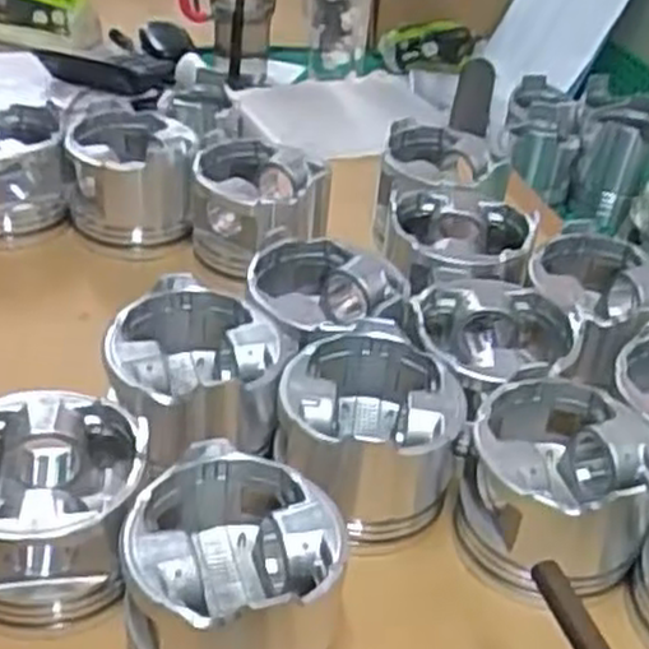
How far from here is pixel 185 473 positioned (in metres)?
0.456

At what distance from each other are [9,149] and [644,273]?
479mm

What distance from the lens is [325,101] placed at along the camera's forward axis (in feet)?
4.170

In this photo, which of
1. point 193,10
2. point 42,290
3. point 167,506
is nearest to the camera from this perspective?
point 167,506

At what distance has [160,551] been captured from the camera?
1.353 ft

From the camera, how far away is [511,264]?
651 mm

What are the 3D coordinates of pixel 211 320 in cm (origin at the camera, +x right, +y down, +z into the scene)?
(-7.1, -0.2, 59.2)

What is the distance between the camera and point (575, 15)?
131.5 centimetres

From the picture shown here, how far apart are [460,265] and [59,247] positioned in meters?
0.332

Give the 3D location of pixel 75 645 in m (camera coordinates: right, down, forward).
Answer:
(-0.123, 0.159, 0.455)

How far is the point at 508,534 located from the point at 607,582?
6.6 centimetres

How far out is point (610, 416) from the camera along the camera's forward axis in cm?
52.6

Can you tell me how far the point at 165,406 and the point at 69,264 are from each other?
11.10 inches

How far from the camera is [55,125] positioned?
77.7cm

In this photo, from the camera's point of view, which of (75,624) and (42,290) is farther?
(42,290)

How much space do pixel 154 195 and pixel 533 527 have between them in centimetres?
41.2

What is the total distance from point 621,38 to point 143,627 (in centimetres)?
109.9

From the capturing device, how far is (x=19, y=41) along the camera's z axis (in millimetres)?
1358

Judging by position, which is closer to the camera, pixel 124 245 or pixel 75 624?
pixel 75 624

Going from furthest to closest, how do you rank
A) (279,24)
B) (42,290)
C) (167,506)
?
1. (279,24)
2. (42,290)
3. (167,506)

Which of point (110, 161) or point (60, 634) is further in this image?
point (110, 161)

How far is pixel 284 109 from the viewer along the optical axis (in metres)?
1.264

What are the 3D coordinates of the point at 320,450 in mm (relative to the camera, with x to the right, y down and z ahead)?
(-2, 66, 486)
